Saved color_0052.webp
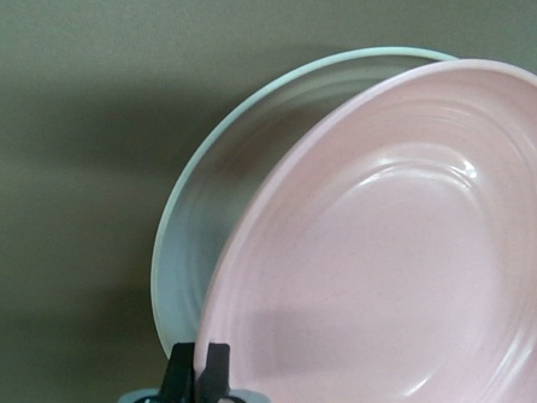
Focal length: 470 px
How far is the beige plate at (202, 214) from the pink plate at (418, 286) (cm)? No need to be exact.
10 cm
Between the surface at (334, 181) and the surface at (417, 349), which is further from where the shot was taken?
The surface at (417, 349)
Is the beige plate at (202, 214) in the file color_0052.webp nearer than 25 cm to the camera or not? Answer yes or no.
Yes
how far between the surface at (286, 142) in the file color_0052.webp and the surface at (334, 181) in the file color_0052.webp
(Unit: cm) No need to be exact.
3 cm
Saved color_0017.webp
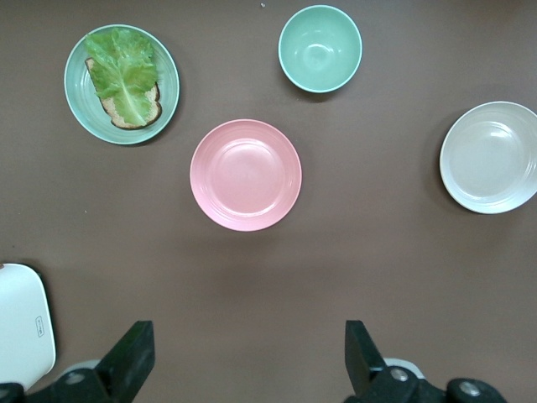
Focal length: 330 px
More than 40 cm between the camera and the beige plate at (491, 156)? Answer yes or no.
Yes
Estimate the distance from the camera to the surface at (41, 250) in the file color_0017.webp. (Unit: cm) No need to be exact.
63 cm
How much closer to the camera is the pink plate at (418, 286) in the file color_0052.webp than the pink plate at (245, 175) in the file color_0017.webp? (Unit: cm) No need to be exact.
39 cm
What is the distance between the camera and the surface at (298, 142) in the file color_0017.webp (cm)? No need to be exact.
59 cm
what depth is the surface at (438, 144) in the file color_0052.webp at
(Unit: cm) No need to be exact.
19 cm
